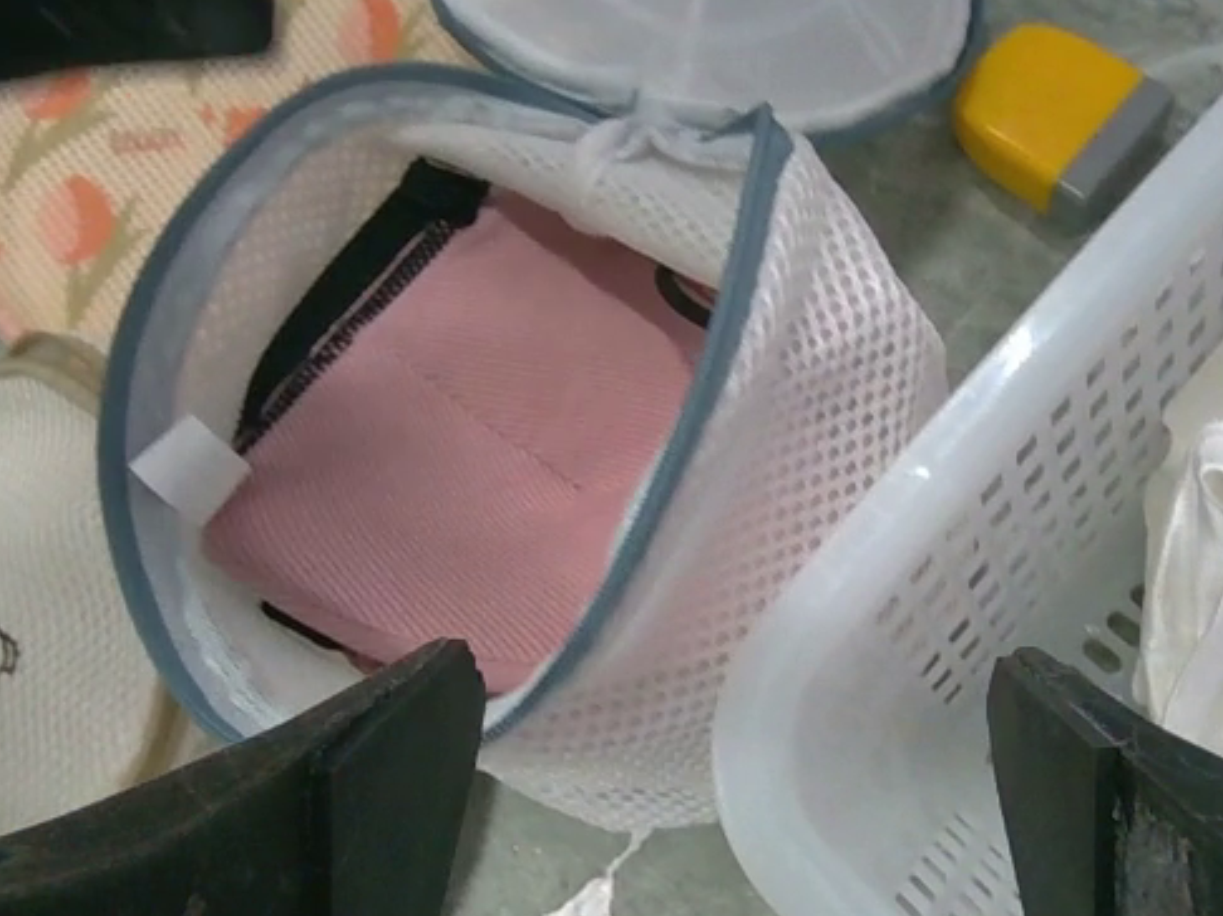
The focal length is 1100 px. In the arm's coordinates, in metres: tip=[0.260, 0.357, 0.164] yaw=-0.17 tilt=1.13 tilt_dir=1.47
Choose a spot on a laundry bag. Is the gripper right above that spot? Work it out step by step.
Laundry bag: pixel (663, 164)
Going straight down, the gripper lands at: (783, 706)
Gap right in the image ≈ -0.031 m
Gap up in the image ≈ 0.125 m
Image right, in the arm's axes = (cos(yaw), sin(yaw)) = (cos(-0.17), sin(-0.17)) = (0.986, -0.169)
Image up, in the arm's axes = (-sin(yaw), cos(yaw)) = (0.169, 0.986)
Move = gap right · image right + gap up · image up = -0.031 · (0.986, -0.169) + 0.125 · (0.169, 0.986) = (-0.009, 0.128) m
Goal = tip + move = (0.260, 0.357) + (-0.009, 0.128) = (0.251, 0.485) m
Length of the move = √((-0.009)² + 0.128²) = 0.128 m
Lined up (within 0.02 m)? 0.128 ≥ 0.02, so no
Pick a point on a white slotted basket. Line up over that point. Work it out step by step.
White slotted basket: pixel (980, 559)
Going straight down, the gripper lands at: (783, 706)
Gap right in the image ≈ 0.036 m
Gap up in the image ≈ 0.033 m
Image right, in the arm's axes = (cos(yaw), sin(yaw)) = (cos(-0.17), sin(-0.17)) = (0.986, -0.169)
Image up, in the arm's axes = (-sin(yaw), cos(yaw)) = (0.169, 0.986)
Move = gap right · image right + gap up · image up = 0.036 · (0.986, -0.169) + 0.033 · (0.169, 0.986) = (0.041, 0.026) m
Goal = tip + move = (0.260, 0.357) + (0.041, 0.026) = (0.301, 0.383) m
Length of the move = √(0.041² + 0.026²) = 0.049 m
Lined up to begin with (within 0.02 m)? 0.049 ≥ 0.02, so no
